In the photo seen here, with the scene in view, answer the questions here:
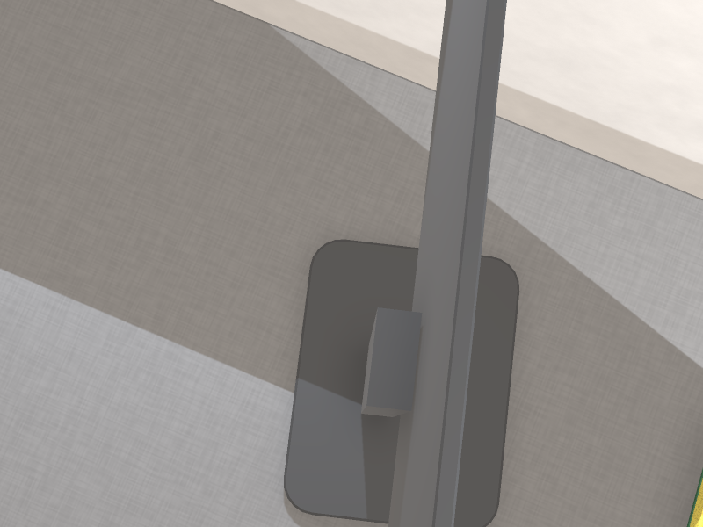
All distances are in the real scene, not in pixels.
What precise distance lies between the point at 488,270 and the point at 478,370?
80 mm

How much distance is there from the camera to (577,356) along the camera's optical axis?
2.973ft

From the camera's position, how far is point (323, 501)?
879 millimetres

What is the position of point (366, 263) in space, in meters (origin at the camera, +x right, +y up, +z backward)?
(0.012, 0.000, -0.907)

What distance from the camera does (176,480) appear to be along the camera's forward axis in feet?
2.92

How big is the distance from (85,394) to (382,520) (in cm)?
25.7

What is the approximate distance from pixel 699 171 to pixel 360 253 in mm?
531

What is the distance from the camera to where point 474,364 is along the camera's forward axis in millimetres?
895

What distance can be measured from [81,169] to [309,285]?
0.699 ft

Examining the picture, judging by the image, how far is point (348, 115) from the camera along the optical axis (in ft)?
3.07

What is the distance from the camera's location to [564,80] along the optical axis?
3.826 feet

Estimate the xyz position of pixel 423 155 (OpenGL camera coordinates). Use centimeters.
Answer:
(6.0, 8.9, -93.0)

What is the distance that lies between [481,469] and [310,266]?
0.21 m

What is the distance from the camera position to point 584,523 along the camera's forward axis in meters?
0.89

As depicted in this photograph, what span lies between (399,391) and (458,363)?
202 millimetres

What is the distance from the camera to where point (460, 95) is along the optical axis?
54.3 cm

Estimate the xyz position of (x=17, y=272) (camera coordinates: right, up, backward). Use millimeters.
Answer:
(-272, -7, -915)

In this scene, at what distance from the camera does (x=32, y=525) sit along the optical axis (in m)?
0.89
